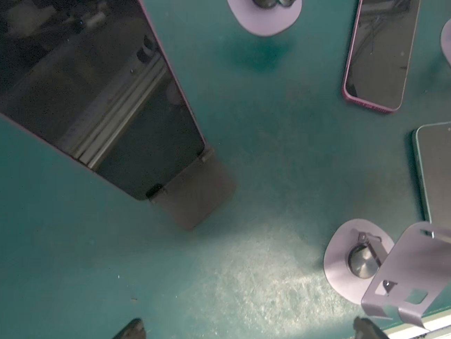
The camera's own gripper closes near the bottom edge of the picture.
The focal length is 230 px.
**How far left/right must the TCP travel to sit in line with the phone at pixel x=386, y=19? Roughly is fine.**
0.17 m right

**After going 0.1 m forward, am I still short of the phone at pixel x=386, y=19? Return a boolean.**
true

